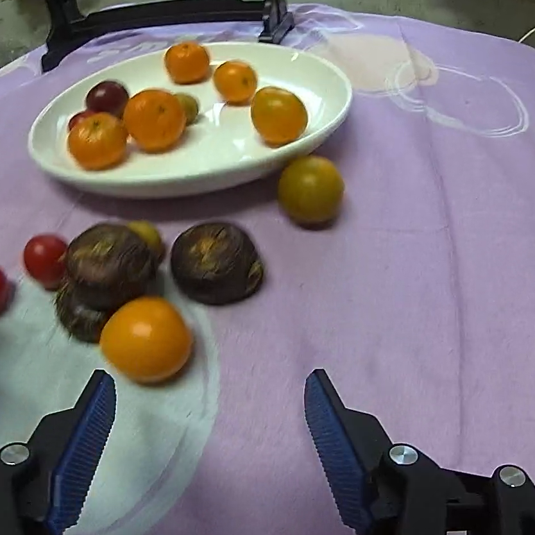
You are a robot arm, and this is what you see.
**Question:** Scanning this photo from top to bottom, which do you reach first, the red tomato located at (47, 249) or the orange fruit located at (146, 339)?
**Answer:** the red tomato

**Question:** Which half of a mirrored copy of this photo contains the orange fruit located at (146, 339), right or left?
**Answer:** right

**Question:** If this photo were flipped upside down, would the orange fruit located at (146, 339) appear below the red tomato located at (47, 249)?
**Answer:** no

